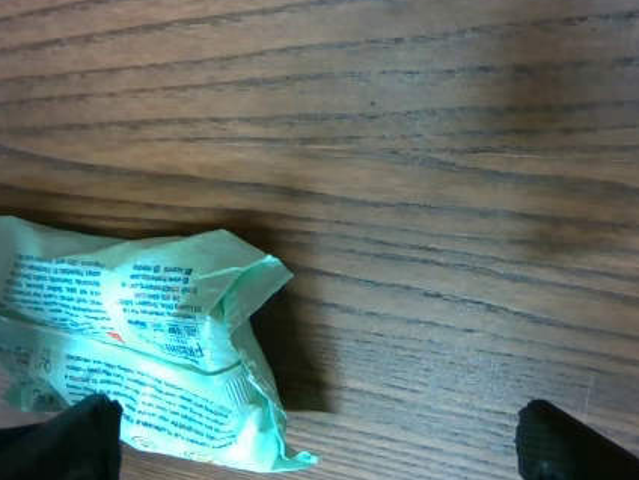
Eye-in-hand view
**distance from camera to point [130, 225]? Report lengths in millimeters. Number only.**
150

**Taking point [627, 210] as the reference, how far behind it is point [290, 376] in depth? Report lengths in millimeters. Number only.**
48

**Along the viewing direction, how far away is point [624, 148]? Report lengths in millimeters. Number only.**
102

